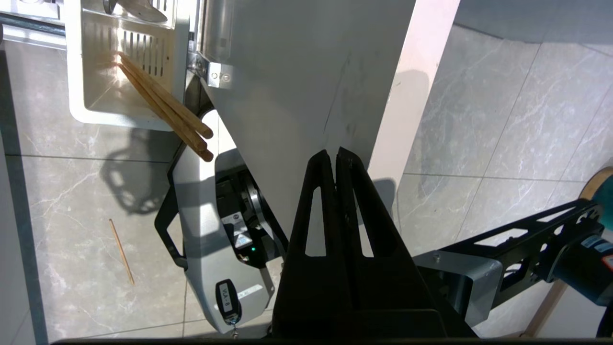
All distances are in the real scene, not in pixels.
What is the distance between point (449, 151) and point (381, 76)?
126.8cm

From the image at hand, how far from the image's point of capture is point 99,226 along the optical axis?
86.1 centimetres

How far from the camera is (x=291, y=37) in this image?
0.18 meters

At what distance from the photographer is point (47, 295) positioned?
0.88 m

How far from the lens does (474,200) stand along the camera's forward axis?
146.8 centimetres

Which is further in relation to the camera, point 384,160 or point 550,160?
point 550,160

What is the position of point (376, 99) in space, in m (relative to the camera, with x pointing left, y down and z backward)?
(-0.027, -0.029, -0.119)

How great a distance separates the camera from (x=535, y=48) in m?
1.18

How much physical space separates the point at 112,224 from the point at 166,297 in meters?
0.33

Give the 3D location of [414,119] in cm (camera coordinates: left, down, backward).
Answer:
(-4.2, -2.3, -12.2)

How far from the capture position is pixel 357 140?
5.09 inches

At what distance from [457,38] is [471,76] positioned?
6.60 inches

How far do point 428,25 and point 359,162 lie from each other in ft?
0.17

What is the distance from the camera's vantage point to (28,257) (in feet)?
2.63

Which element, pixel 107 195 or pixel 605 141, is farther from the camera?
pixel 605 141

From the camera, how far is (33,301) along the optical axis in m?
0.84

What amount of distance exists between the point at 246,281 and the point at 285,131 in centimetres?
71.6

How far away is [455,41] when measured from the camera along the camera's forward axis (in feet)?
3.39

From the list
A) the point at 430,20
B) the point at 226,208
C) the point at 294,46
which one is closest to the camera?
the point at 430,20

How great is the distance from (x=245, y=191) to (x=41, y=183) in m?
0.52

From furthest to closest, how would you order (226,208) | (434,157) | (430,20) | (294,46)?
(434,157) > (226,208) > (294,46) > (430,20)

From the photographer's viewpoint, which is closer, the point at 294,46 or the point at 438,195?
the point at 294,46

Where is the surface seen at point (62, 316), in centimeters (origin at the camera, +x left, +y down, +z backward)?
(73.4, 41.8, -92.6)
